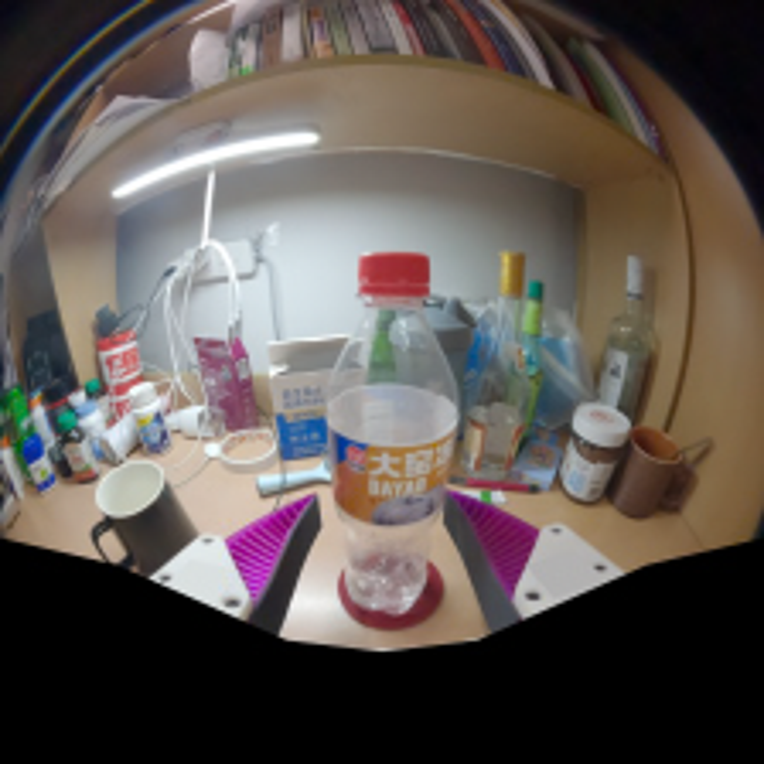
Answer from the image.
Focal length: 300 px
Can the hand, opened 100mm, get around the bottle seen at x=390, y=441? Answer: Yes.
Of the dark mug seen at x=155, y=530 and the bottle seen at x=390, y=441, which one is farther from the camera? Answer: The dark mug.
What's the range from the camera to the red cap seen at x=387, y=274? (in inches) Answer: About 4.3in.
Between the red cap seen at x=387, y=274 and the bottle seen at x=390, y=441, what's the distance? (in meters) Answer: About 0.065m.
